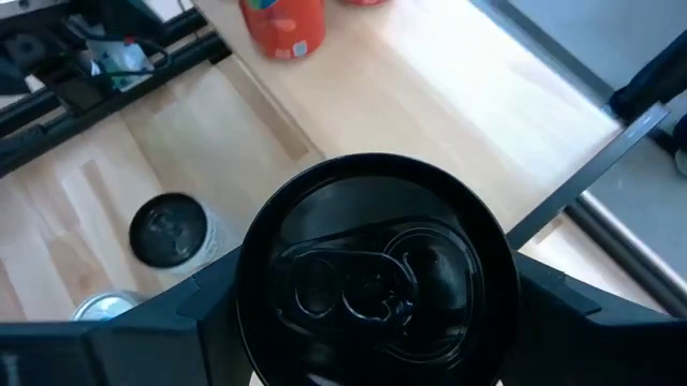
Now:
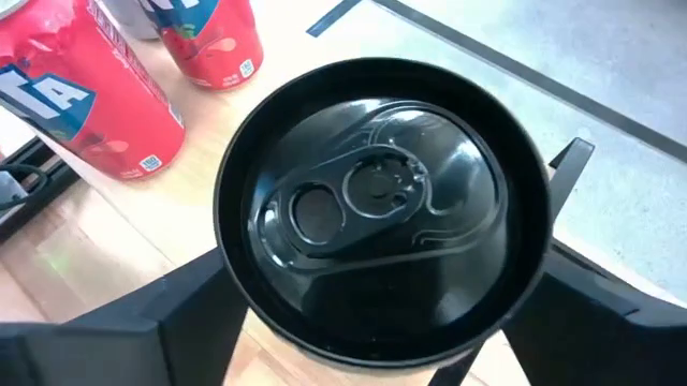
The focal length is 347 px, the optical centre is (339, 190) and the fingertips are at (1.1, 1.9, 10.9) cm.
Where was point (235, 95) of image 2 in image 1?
[368, 14]
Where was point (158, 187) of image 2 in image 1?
[296, 72]
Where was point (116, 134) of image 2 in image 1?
[292, 14]
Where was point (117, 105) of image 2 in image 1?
out of view
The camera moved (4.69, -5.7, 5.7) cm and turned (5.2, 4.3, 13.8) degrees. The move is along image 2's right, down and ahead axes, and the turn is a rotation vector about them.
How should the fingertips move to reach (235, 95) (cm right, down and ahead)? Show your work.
Same point in image 1: (368, 14)
Lens distortion: small
With the camera's turn undone = (368, 14) rotated by (-5.2, -4.3, -13.8) degrees = (304, 53)
Disparity in x = 304 - 235 = 69 px
Pixels from centre = 304 - 339 = -35 px
Depth = (focal length · move right - pixels from centre · move ahead) / disparity = (347 · 4.69 - (-35) · 5.7) / 69 = (1627.43 - (-199.5)) / 69 = 1826.93 / 69 = 26.5 cm
Right of the camera = (x - centre x) · depth / focal length = (235 - 339) · 26.5 / 347 = -7.9 cm
Down from the camera = (y - centre y) · depth / focal length = (95 - 190) · 26.5 / 347 = -7.3 cm
Offset = (right, down, depth) - fingertips = (-7.9, -7.3, 26.5) - (1.1, 1.9, 10.9) = (-9.0, -9.2, 15.6) cm
Would the fingertips close on that exact spot? no
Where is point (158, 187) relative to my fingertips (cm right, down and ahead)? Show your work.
Same point in image 1: (296, 72)
Lens distortion: small
With the camera's turn undone = (296, 72) rotated by (-5.2, -4.3, -13.8) degrees = (248, 121)
Disparity in x = 248 - 158 = 90 px
Pixels from centre = 248 - 339 = -91 px
Depth = (focal length · move right - pixels from centre · move ahead) / disparity = (347 · 4.69 - (-91) · 5.7) / 90 = (1627.43 - (-518.7)) / 90 = 2146.13 / 90 = 23.8 cm
Right of the camera = (x - centre x) · depth / focal length = (158 - 339) · 23.8 / 347 = -12.4 cm
Down from the camera = (y - centre y) · depth / focal length = (187 - 190) · 23.8 / 347 = -0.2 cm
Offset = (right, down, depth) - fingertips = (-12.4, -0.2, 23.8) - (1.1, 1.9, 10.9) = (-13.5, -2.1, 12.9) cm
Would the fingertips close on that exact spot? no
